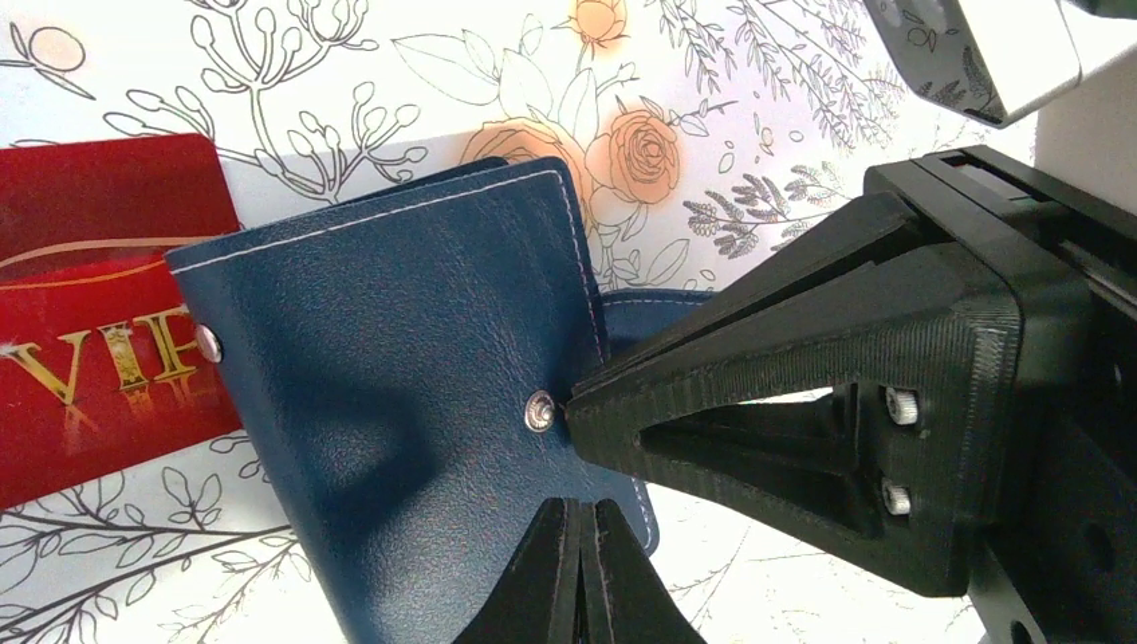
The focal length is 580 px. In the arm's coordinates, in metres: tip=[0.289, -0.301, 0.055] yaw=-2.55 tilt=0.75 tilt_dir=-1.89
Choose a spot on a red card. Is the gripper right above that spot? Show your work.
Red card: at (111, 395)
Spot straight below the gripper: (494, 487)
Error right in the image ≈ -0.063 m
Error up in the image ≈ 0.023 m
Image right, in the arm's axes = (cos(yaw), sin(yaw)) = (cos(-2.55), sin(-2.55)) = (-0.830, -0.558)
Image up, in the arm's axes = (-sin(yaw), cos(yaw)) = (0.558, -0.830)
Move = error right × image right + error up × image up = -0.063 × (-0.830, -0.558) + 0.023 × (0.558, -0.830) = (0.065, 0.016) m
Goal = tip + move = (0.289, -0.301) + (0.065, 0.016) = (0.354, -0.285) m
Distance to move = √(0.065² + 0.016²) = 0.067 m
Lined up (within 0.02 m)? 0.067 ≥ 0.02, so no
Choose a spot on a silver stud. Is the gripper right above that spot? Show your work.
Silver stud: at (538, 408)
Spot straight below the gripper: (494, 487)
Error right in the image ≈ 0.011 m
Error up in the image ≈ 0.015 m
Image right, in the arm's axes = (cos(yaw), sin(yaw)) = (cos(-2.55), sin(-2.55)) = (-0.830, -0.558)
Image up, in the arm's axes = (-sin(yaw), cos(yaw)) = (0.558, -0.830)
Move = error right × image right + error up × image up = 0.011 × (-0.830, -0.558) + 0.015 × (0.558, -0.830) = (-0.001, -0.019) m
Goal = tip + move = (0.289, -0.301) + (-0.001, -0.019) = (0.288, -0.320) m
Distance to move = √((-0.001)² + (-0.019)²) = 0.019 m
Lined up (within 0.02 m)? 0.019 < 0.02, so yes
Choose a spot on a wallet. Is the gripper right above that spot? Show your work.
Wallet: at (400, 309)
Spot straight below the gripper: (494, 487)
Error right in the image ≈ -0.020 m
Error up in the image ≈ 0.036 m
Image right, in the arm's axes = (cos(yaw), sin(yaw)) = (cos(-2.55), sin(-2.55)) = (-0.830, -0.558)
Image up, in the arm's axes = (-sin(yaw), cos(yaw)) = (0.558, -0.830)
Move = error right × image right + error up × image up = -0.020 × (-0.830, -0.558) + 0.036 × (0.558, -0.830) = (0.037, -0.019) m
Goal = tip + move = (0.289, -0.301) + (0.037, -0.019) = (0.326, -0.320) m
Distance to move = √(0.037² + (-0.019)²) = 0.042 m
Lined up (within 0.02 m)? 0.042 ≥ 0.02, so no
